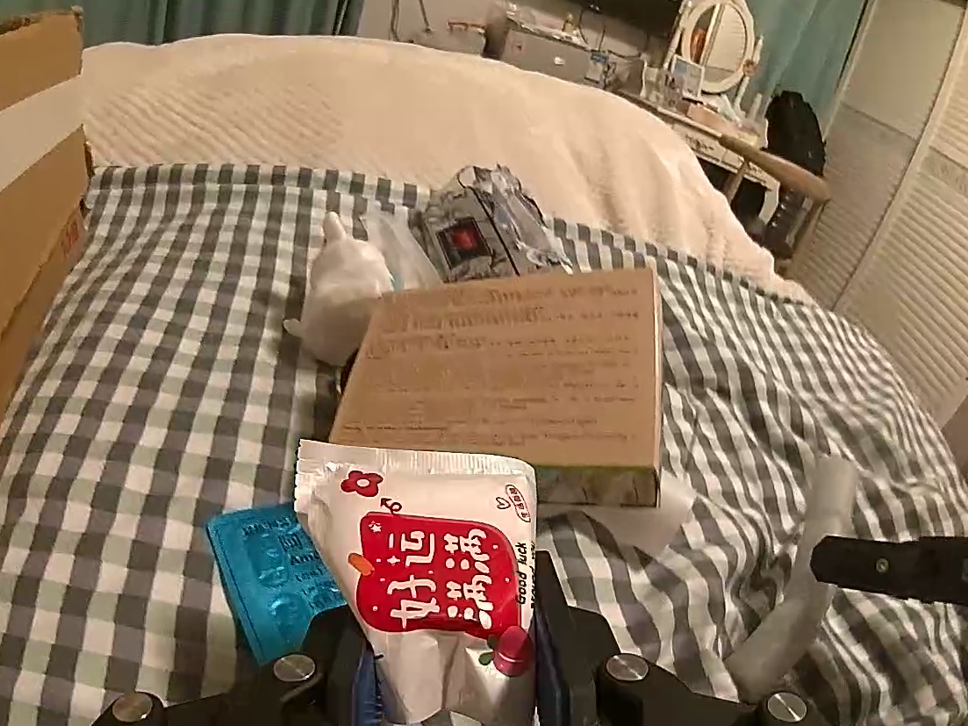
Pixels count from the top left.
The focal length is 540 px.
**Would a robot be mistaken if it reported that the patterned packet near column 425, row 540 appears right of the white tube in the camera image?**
yes

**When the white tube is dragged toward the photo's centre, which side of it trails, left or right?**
right

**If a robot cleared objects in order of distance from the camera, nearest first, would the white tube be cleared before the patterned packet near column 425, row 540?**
no

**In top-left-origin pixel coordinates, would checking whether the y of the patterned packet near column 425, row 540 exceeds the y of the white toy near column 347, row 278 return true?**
yes

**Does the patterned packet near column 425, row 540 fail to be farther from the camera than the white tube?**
yes

